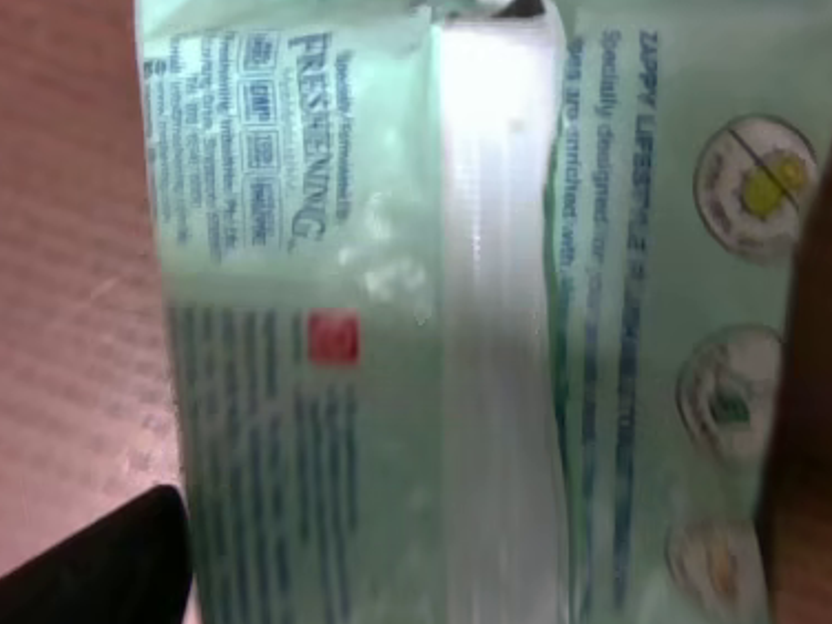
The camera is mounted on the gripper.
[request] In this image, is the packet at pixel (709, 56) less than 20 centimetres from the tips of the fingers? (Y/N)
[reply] Y.
